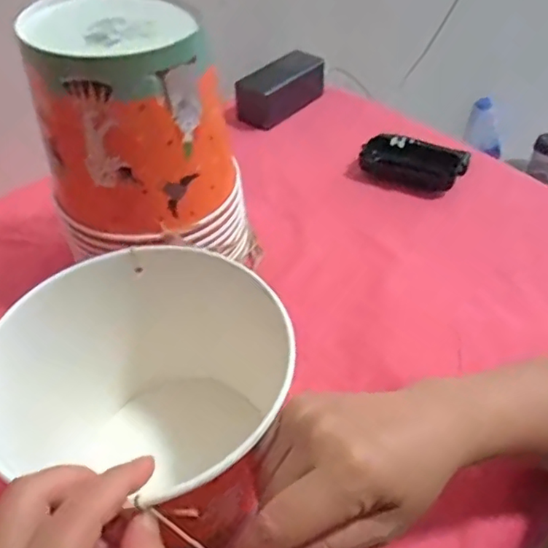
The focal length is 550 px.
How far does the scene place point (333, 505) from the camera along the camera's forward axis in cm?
20.8

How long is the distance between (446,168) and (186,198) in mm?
333

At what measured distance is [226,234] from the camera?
499mm

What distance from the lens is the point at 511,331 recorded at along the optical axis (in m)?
0.498

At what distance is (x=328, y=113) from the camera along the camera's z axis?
0.782 metres

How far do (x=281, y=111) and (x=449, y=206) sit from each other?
27.0 cm

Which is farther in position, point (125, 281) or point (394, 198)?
point (394, 198)

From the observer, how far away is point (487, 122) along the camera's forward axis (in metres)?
1.391

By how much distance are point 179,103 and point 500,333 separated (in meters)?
0.335

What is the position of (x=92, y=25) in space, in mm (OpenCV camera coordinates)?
(-133, -181, 441)

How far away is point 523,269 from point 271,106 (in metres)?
0.379

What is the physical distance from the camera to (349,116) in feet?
2.545

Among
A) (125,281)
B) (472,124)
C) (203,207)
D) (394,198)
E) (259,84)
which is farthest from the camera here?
(472,124)

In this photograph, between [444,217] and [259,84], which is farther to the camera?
[259,84]

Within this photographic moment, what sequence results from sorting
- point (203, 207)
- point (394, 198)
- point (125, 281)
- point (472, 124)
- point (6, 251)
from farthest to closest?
point (472, 124), point (394, 198), point (6, 251), point (203, 207), point (125, 281)

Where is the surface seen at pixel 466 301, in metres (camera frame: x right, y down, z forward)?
(0.181, 0.027, 0.511)

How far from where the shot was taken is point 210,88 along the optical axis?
0.440 meters

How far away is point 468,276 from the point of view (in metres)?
0.528

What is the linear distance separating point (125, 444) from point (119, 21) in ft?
1.020

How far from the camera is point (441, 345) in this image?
0.484 m

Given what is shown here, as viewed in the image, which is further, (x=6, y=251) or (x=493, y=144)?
(x=493, y=144)

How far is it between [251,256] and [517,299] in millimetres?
260

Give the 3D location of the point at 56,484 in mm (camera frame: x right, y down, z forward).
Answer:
(-92, 90, 231)
